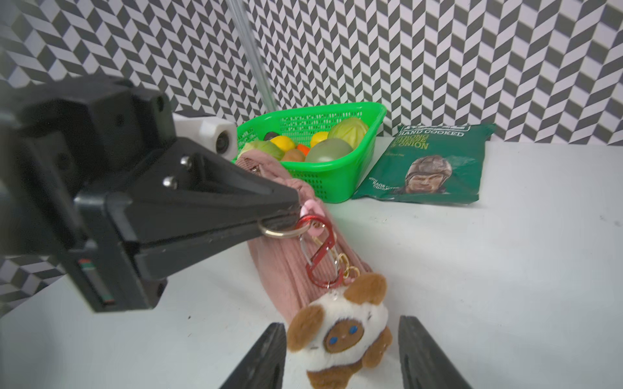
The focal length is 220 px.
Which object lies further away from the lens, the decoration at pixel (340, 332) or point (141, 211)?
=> decoration at pixel (340, 332)
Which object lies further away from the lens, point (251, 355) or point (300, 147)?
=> point (300, 147)
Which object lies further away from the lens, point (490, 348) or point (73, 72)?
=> point (73, 72)
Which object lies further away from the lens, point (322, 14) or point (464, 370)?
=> point (322, 14)
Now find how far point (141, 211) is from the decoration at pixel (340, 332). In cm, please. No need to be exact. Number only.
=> 12
